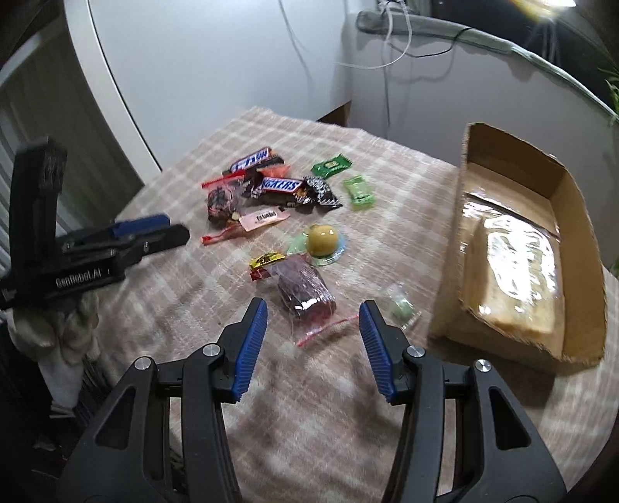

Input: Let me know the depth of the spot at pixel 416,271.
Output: 18.7 cm.
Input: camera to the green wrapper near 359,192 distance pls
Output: 23.9 cm.
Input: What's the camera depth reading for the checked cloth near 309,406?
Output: 13.5 cm.
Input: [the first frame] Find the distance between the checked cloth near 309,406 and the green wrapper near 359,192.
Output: 20.0 cm.
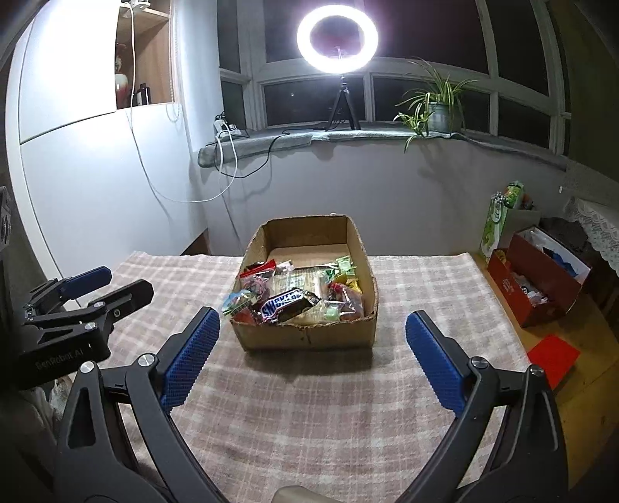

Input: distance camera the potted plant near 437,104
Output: 54.8 cm.
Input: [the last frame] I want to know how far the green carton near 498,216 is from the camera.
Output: 63.0 cm.
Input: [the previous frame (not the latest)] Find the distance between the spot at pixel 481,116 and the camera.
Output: 43.2 cm.
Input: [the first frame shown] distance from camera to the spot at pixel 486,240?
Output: 15.3 cm.
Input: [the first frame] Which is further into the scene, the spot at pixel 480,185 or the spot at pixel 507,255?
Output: The spot at pixel 480,185.
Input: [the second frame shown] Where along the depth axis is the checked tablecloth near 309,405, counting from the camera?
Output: 20.2 cm.
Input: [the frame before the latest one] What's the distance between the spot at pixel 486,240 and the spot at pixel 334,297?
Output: 13.2 cm.
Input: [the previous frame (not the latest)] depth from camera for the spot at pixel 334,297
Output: 18.4 cm.
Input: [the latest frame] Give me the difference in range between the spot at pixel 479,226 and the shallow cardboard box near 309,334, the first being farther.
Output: 50.2 cm.
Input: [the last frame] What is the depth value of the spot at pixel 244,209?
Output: 84.5 cm.
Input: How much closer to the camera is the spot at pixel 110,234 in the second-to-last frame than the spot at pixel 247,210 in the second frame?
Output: 68.9 cm.
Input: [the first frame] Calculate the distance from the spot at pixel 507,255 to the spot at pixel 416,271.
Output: 8.1 cm.
